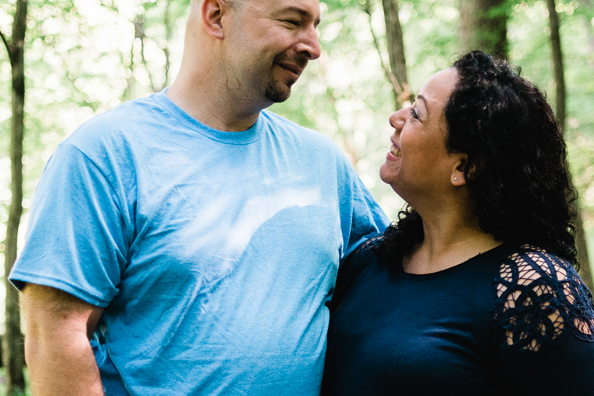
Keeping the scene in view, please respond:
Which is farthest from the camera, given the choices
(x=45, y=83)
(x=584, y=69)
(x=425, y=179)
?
(x=584, y=69)

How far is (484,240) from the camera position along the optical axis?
64.9 inches

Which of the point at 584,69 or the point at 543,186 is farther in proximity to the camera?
the point at 584,69

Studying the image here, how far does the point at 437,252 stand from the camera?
1.70 meters

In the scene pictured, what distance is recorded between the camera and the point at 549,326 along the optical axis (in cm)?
141

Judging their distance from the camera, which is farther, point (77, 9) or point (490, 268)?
point (77, 9)

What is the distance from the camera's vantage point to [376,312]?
1.65 metres

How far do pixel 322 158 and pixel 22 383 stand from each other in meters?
5.10

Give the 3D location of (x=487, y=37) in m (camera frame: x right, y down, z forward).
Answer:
(1.45, -1.20, 6.00)

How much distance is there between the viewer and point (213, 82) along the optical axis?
1.82 m

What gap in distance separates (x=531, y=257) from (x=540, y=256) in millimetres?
21

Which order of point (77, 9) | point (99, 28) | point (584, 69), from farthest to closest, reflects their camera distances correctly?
1. point (584, 69)
2. point (99, 28)
3. point (77, 9)

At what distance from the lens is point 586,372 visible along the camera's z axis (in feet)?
4.58

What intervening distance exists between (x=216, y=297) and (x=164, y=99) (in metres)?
0.50

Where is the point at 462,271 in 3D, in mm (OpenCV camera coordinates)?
(346, 156, 1593)

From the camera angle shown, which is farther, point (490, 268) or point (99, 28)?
point (99, 28)

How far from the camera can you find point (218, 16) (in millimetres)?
1841

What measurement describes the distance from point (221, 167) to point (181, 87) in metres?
0.23

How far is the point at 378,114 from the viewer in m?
19.6

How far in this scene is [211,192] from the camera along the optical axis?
1703 mm

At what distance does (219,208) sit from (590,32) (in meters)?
17.5

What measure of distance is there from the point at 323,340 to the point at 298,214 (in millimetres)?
299

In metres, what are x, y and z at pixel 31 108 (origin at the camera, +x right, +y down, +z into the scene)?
(-4.33, -1.43, 13.03)
